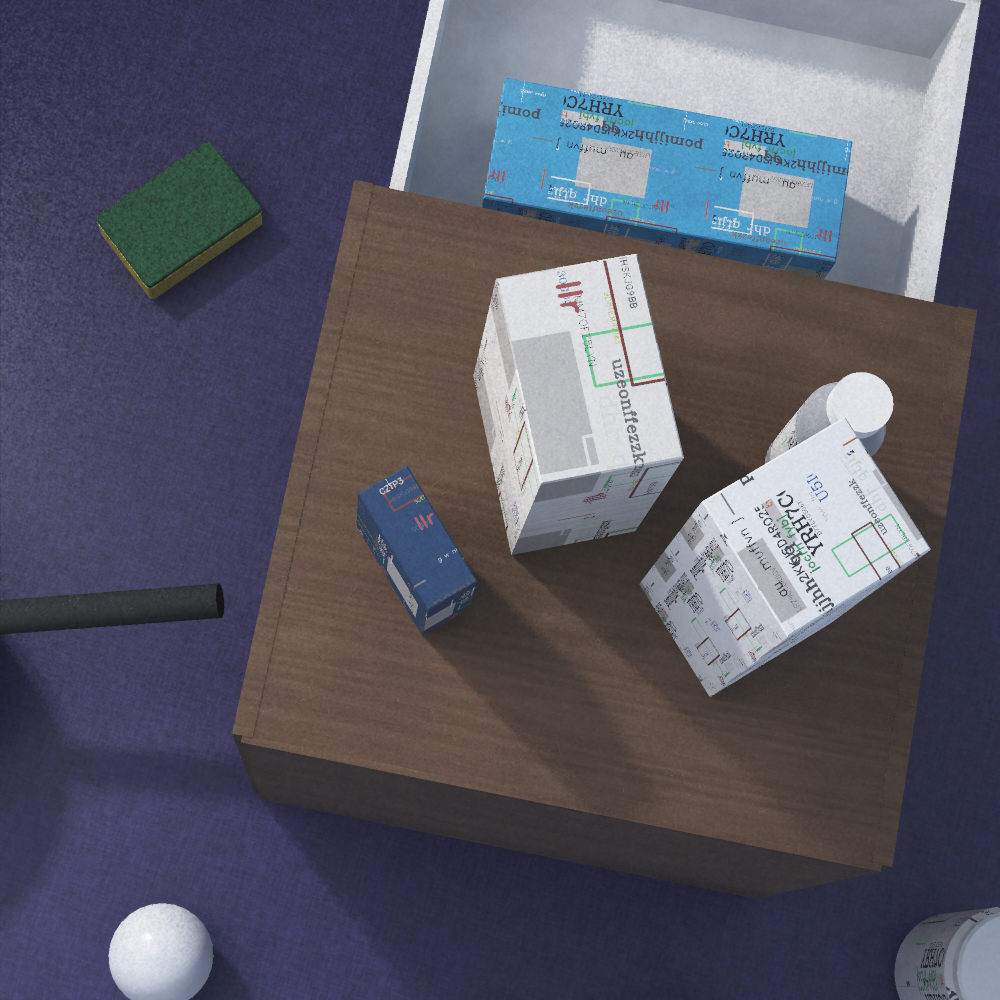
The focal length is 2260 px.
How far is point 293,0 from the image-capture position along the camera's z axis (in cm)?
164.4

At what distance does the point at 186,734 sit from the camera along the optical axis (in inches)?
60.11

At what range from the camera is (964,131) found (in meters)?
1.66

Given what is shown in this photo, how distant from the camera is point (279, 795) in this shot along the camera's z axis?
1461 mm

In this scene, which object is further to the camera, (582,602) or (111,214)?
(111,214)

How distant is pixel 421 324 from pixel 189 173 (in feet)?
1.35

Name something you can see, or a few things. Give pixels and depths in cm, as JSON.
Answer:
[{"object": "sponge", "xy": [180, 220], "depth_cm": 156.8}]

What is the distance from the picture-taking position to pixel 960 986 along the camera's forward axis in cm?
137.9

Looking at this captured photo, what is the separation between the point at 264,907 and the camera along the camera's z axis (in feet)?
4.94

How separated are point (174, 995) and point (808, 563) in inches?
24.68

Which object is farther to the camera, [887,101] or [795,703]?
[887,101]

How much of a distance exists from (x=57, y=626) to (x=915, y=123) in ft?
2.02

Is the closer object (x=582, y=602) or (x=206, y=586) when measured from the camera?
(x=582, y=602)

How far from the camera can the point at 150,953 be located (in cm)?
143.0

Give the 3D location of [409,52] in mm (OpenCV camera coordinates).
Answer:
(-66, -325, 1643)

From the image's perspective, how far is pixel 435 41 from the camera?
4.260 feet

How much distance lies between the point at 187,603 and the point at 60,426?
228mm

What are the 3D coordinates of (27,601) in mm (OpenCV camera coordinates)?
(-296, 64, 1417)
